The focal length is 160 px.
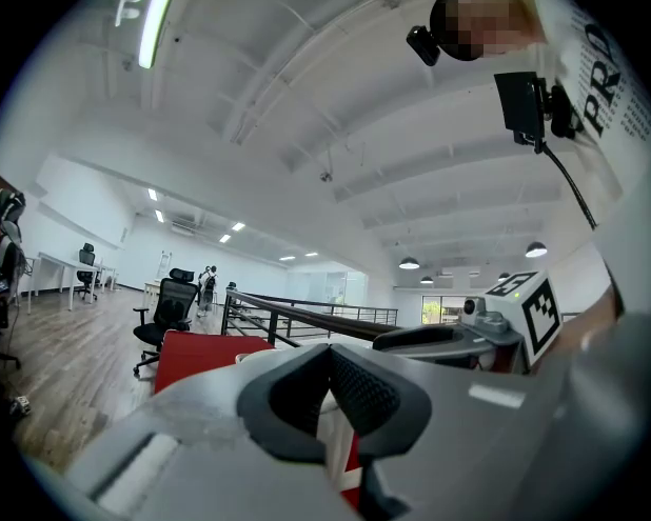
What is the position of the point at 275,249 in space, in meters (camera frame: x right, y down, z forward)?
(-1.786, -0.380, 5.542)

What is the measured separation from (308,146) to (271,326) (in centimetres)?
277.2

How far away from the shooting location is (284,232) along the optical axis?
2.888m

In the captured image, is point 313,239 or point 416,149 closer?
point 416,149

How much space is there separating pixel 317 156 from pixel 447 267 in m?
5.314

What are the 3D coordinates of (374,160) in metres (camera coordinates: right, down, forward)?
(0.908, -1.864, 2.625)

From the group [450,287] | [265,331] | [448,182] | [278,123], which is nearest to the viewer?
[265,331]

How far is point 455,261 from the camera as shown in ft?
15.929

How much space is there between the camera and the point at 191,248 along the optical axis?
4.389 metres

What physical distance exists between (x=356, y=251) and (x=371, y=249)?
849mm

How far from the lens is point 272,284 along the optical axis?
563.1 cm

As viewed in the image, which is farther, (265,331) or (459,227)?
(459,227)

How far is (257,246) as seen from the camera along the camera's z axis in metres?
5.456

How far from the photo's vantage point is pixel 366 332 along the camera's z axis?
61.5 cm

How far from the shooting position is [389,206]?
12.784ft

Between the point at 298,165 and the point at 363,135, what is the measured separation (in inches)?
50.61

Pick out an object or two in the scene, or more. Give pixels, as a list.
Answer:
- kettle (331, 431)

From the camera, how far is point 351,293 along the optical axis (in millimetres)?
5162
